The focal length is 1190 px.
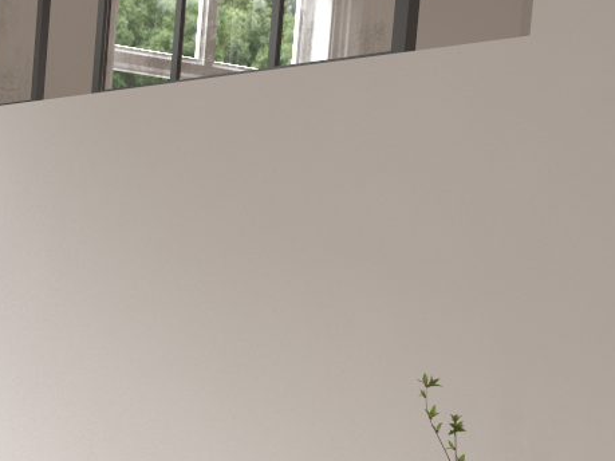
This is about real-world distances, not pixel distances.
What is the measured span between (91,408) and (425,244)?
1.04m

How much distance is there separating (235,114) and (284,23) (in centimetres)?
22

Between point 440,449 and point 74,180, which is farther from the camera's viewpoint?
point 74,180

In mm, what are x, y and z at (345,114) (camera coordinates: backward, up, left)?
(-1848, 176, -55)

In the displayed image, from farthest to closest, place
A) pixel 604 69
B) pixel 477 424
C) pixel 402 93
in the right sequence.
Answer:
1. pixel 402 93
2. pixel 477 424
3. pixel 604 69

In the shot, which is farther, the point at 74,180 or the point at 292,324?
the point at 74,180

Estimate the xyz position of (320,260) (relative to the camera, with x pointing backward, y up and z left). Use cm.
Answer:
(-187, -5, -2)

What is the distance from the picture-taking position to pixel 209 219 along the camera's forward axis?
2134mm

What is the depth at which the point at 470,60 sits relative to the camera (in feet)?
5.40

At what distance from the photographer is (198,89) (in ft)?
7.19

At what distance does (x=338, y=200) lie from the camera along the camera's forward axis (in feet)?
6.06

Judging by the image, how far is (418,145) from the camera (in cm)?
171

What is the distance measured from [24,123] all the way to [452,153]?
57.5 inches

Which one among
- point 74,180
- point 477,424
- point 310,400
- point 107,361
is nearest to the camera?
point 477,424

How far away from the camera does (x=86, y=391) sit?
2.47 metres

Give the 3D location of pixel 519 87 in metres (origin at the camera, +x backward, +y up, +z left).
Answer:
(-1.57, 0.18, -0.27)

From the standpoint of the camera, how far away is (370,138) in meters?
1.80

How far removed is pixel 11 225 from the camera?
285 centimetres

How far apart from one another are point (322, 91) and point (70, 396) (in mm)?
1007

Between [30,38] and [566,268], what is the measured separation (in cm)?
202

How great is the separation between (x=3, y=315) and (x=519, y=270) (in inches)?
65.3

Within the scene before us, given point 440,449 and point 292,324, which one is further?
point 292,324

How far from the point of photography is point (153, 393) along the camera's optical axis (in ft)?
7.37
